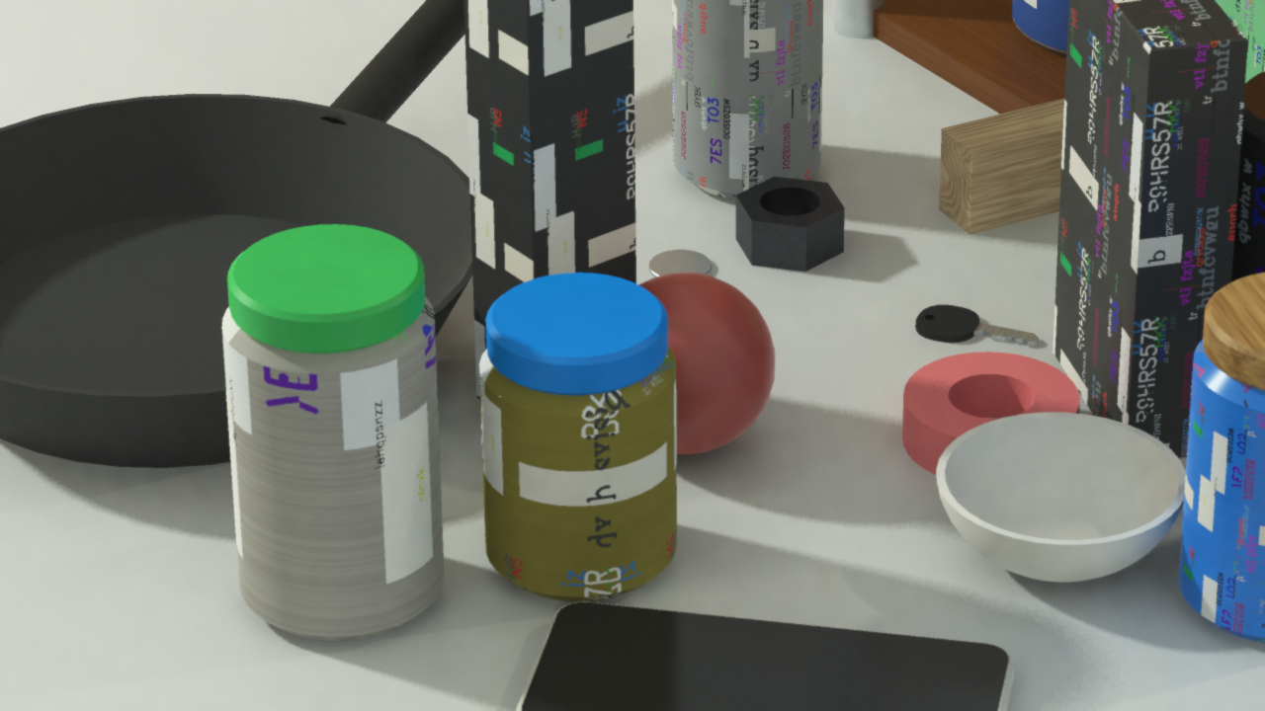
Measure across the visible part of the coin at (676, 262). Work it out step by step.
Real size: about 2.4 cm
Opposite edges: (649, 264), (710, 261)
Size in pixels = sqrt((710 - 649)^2 + (264 - 261)^2) = 61 px
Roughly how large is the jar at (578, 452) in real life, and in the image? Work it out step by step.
Real size: about 11.4 cm
Opposite edges: (576, 272), (580, 600)
Size in pixels = sqrt((580 - 576)^2 + (600 - 272)^2) = 328 px
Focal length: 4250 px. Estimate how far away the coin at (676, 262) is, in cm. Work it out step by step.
Distance from the camera = focal length * real size / size in pixels = 4250 * 2.4 / 61 = 167.2 cm
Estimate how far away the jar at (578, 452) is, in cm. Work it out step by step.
Distance from the camera = focal length * real size / size in pixels = 4250 * 11.4 / 328 = 147.7 cm
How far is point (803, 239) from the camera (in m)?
1.68
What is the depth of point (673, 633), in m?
1.45
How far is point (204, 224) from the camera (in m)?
1.72
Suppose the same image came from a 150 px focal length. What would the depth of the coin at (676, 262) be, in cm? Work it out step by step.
Distance from the camera = focal length * real size / size in pixels = 150 * 2.4 / 61 = 5.9 cm
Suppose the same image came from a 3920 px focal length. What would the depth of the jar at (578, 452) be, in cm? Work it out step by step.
Distance from the camera = focal length * real size / size in pixels = 3920 * 11.4 / 328 = 136.2 cm
